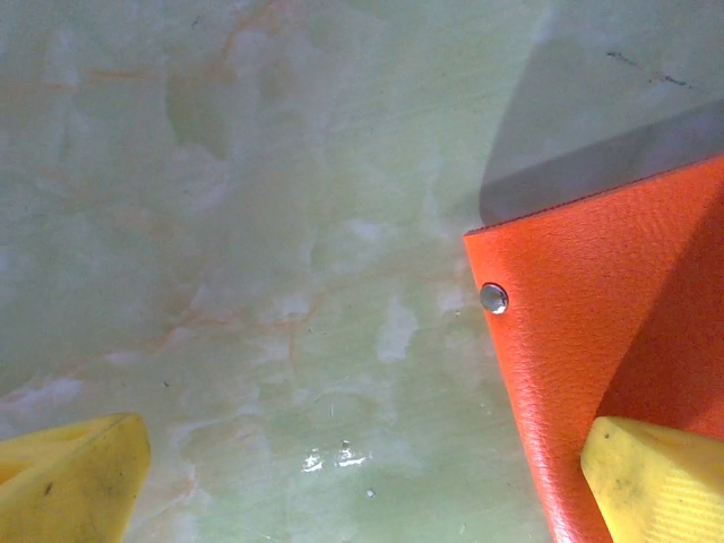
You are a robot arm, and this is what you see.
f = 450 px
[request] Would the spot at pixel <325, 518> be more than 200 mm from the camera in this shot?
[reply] No
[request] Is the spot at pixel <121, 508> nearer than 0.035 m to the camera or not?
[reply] No
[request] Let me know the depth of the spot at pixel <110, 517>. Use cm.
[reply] Somewhere near 8 cm.
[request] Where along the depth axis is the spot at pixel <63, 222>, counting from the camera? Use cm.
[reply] Looks like 10 cm.
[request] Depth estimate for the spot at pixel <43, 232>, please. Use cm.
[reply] It's about 10 cm away.
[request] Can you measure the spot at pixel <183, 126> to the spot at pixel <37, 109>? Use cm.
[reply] I'd say 3 cm.
